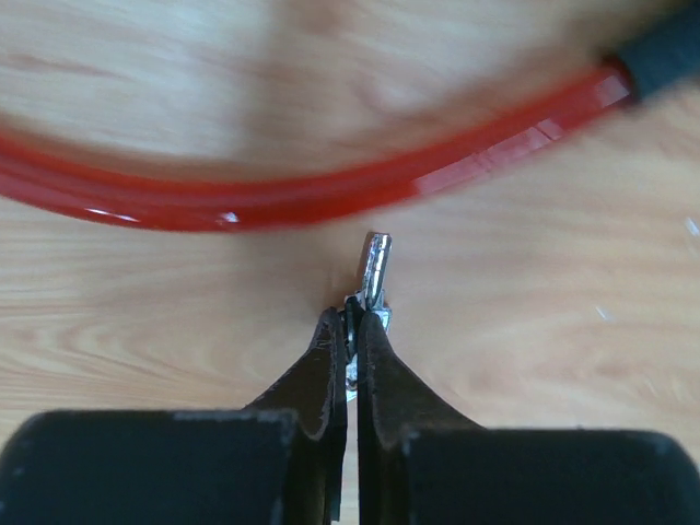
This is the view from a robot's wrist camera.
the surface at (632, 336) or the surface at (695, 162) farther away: surface at (632, 336)
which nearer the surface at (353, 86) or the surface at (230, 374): surface at (353, 86)
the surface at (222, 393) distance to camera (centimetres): 16.6
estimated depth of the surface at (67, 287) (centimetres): 13.6
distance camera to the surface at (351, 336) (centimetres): 12.8
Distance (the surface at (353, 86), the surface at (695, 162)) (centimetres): 10.5
